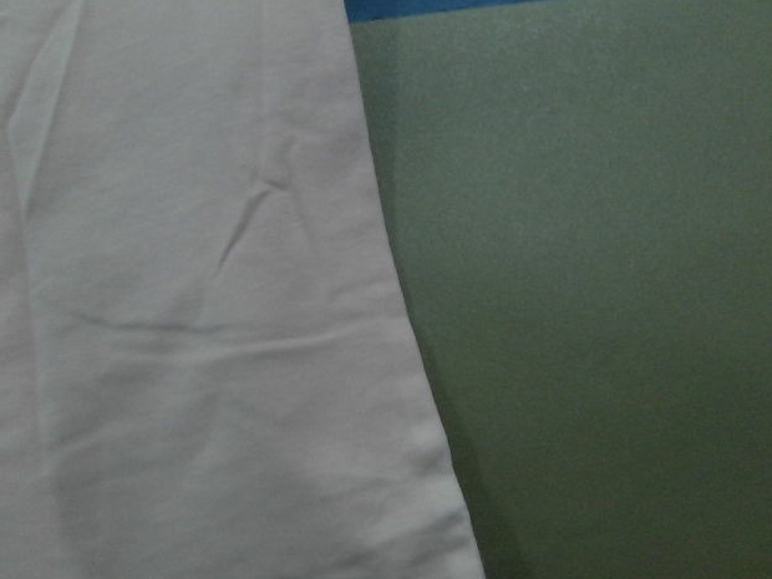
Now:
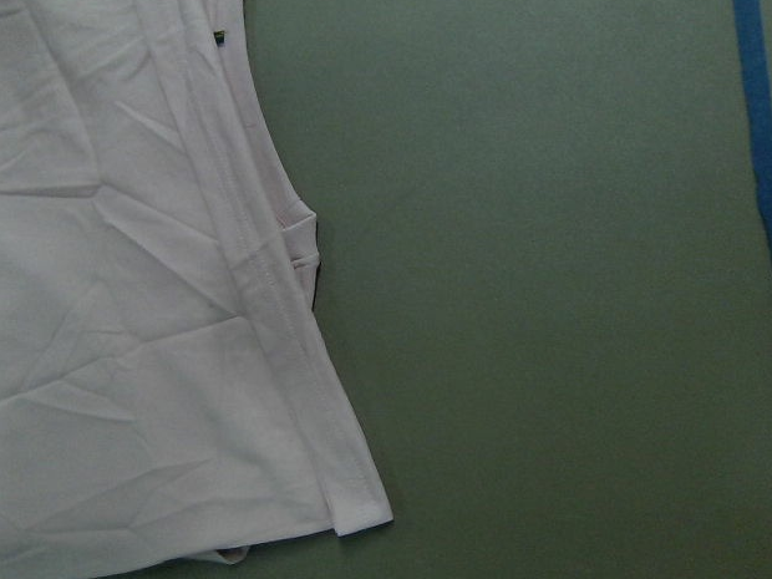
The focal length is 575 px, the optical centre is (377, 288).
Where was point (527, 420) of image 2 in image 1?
out of view
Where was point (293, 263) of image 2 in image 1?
out of view
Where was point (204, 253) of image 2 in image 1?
out of view
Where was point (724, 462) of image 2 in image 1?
out of view
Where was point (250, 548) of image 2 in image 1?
out of view
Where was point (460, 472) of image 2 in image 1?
out of view
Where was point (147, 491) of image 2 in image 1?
out of view
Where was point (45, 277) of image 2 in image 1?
out of view
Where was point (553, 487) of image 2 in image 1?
out of view
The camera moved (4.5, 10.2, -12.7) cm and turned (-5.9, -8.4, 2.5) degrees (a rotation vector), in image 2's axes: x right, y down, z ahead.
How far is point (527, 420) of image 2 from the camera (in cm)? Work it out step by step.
Match in image 1: out of view, so can't triangulate
Depth by eye ≈ 26.2 cm
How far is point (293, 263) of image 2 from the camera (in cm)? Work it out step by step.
Match in image 1: out of view, so can't triangulate
Depth by eye ≈ 29.0 cm
